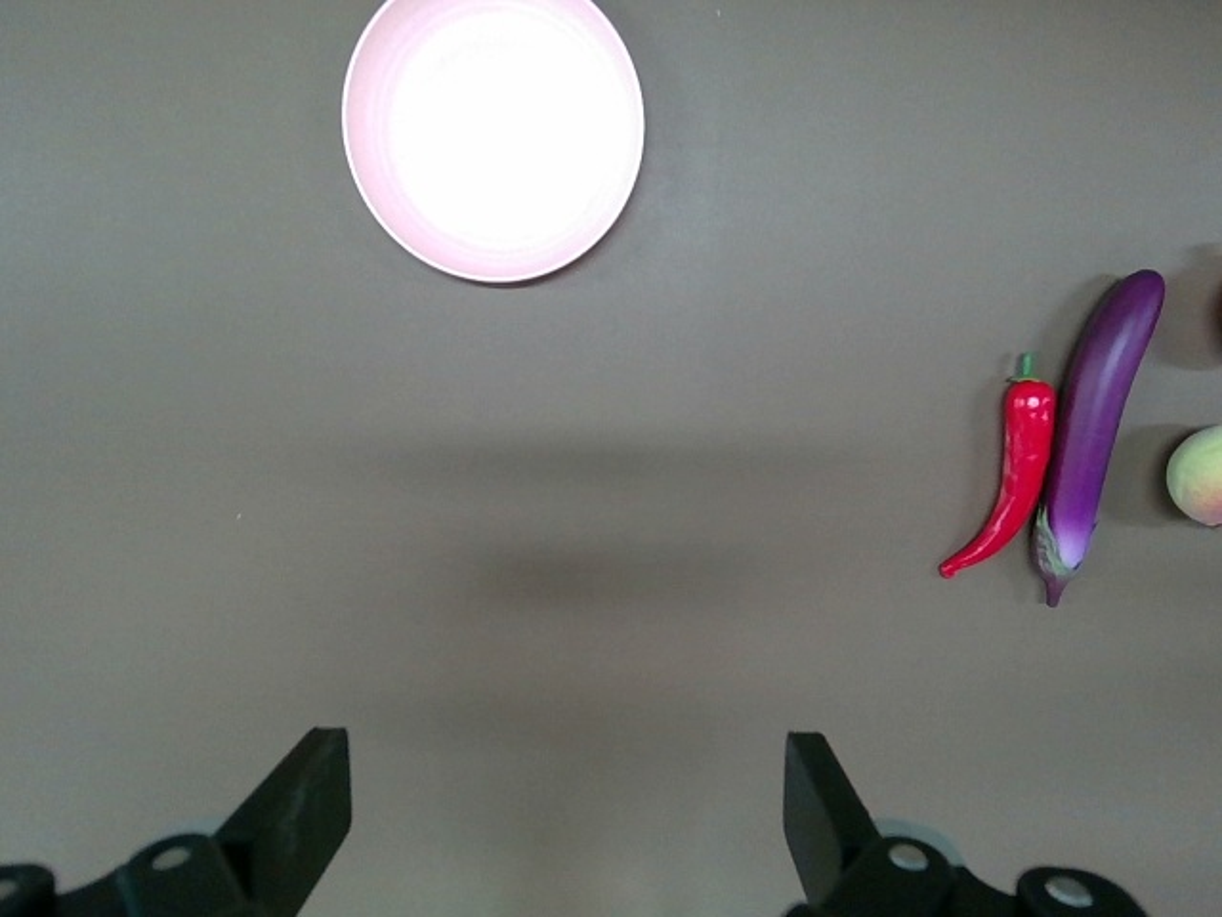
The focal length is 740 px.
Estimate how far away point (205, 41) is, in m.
0.489
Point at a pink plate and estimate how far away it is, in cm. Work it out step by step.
Location: (493, 113)
Edges: (346, 141), (642, 141)
Size in the image = 642 - 346 = 296 px
Physical size ≈ 19.4 cm
Depth = focal length * physical size / size in the image = 740 * 19.4 / 296 = 48.5 cm
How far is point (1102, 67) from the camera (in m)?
0.495
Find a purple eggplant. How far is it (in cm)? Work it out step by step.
Location: (1114, 342)
Edges: (1042, 576), (1134, 274)
Size in the image = sqrt((1134 - 1042)^2 + (576 - 274)^2) = 316 px
Physical size ≈ 22.3 cm
Depth = focal length * physical size / size in the image = 740 * 22.3 / 316 = 52.2 cm
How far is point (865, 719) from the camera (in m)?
0.600
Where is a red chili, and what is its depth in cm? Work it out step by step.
Location: (1028, 402)
Edges: (978, 563), (1046, 382)
Size in the image = sqrt((1046 - 978)^2 + (563 - 382)^2) = 193 px
Physical size ≈ 14.1 cm
Depth = focal length * physical size / size in the image = 740 * 14.1 / 193 = 54.1 cm
